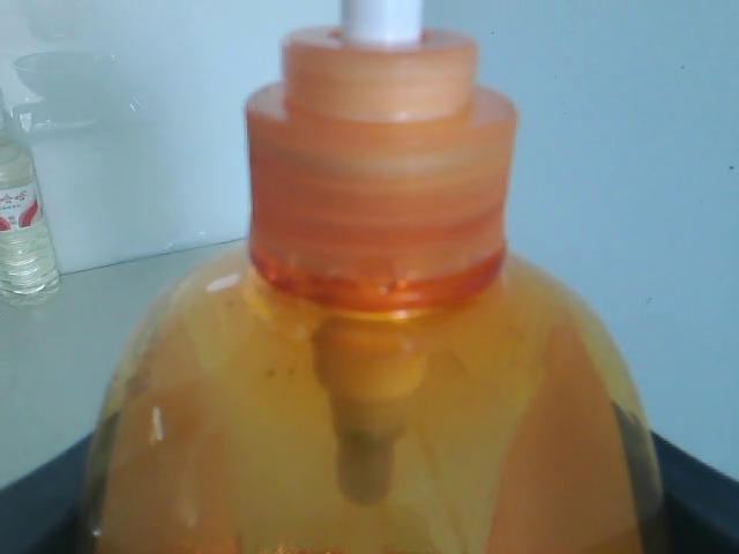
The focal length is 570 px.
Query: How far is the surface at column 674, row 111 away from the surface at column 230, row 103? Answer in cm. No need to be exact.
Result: I get 53 centimetres.
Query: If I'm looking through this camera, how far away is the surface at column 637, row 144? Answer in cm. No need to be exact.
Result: 42 centimetres.
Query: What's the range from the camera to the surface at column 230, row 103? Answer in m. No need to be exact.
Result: 0.74 metres or so.
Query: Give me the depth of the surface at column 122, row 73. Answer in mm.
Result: Roughly 663 millimetres.
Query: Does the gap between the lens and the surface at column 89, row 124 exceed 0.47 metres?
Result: Yes
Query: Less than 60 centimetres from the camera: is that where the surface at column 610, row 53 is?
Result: Yes
